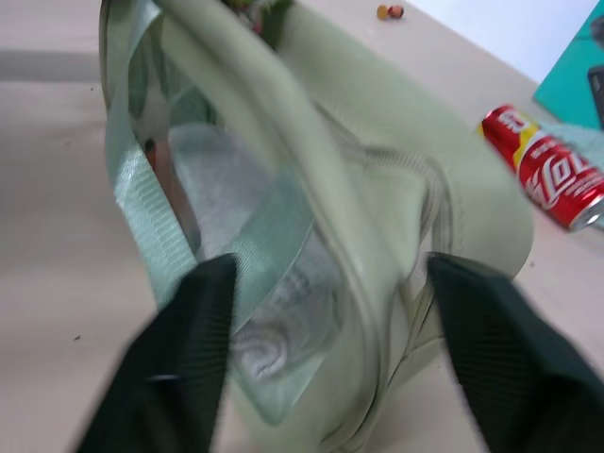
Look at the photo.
The distance between the lens and the point at (x=546, y=229) is 0.344 m.
The camera depth at the point at (x=347, y=191) is 0.099 m.
The estimated depth of the point at (x=288, y=74) from the camera is 0.113 m.
The distance from the camera to the point at (x=480, y=227) is 0.116 m.
The depth of the point at (x=386, y=306) is 0.091 m.
